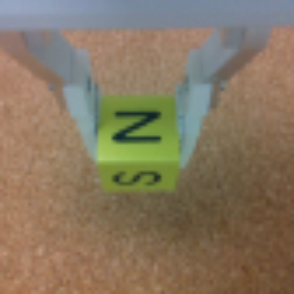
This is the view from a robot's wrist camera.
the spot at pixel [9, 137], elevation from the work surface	0cm
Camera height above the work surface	28cm
